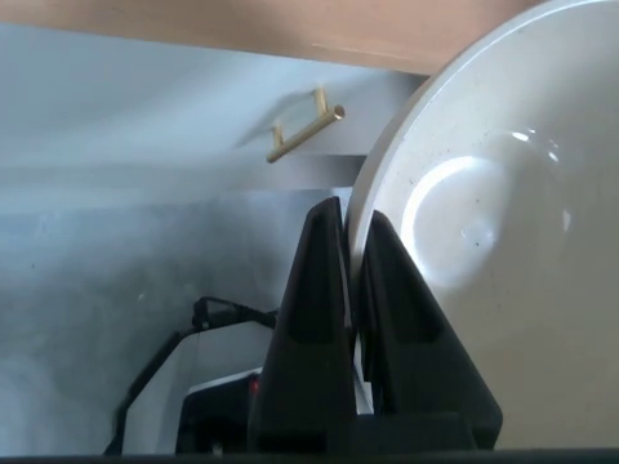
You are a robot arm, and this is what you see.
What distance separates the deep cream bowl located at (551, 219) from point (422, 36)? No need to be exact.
135 mm

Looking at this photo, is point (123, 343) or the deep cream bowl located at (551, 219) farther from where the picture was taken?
Point (123, 343)

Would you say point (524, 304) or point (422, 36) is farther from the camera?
Point (422, 36)

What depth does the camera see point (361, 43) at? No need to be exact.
216 mm

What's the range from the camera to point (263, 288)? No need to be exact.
1008 mm

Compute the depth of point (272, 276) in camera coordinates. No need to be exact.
1017 mm

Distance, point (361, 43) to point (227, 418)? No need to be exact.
683 mm

